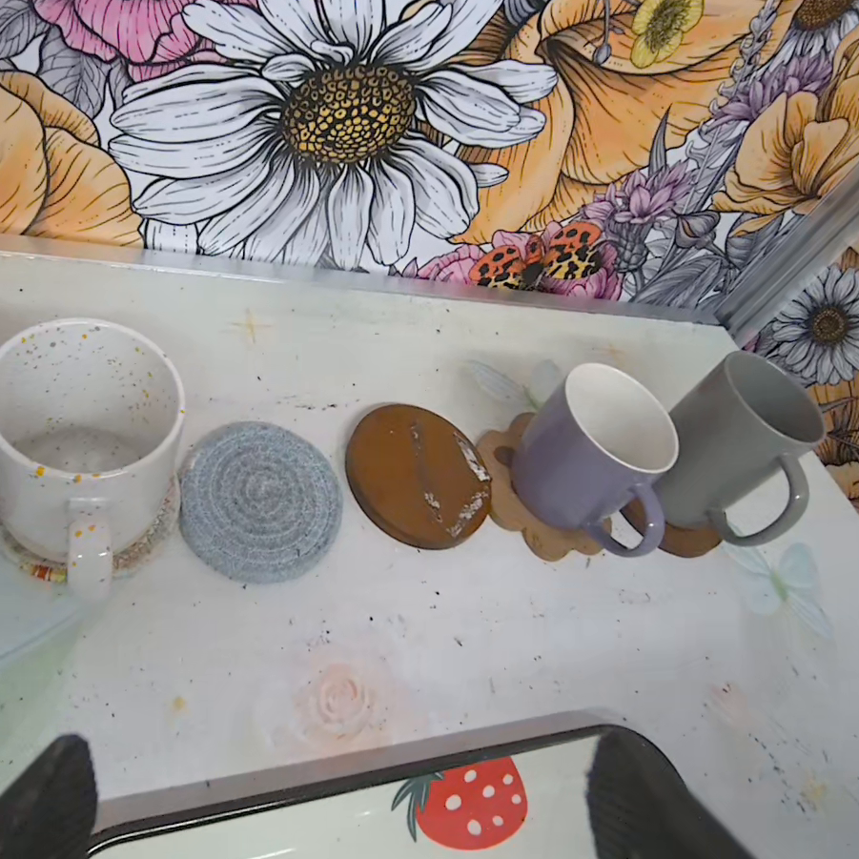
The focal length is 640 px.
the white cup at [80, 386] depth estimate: 35cm
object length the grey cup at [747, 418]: 13cm
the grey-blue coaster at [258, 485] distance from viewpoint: 42cm
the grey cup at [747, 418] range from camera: 44cm
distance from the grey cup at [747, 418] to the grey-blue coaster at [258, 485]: 33cm
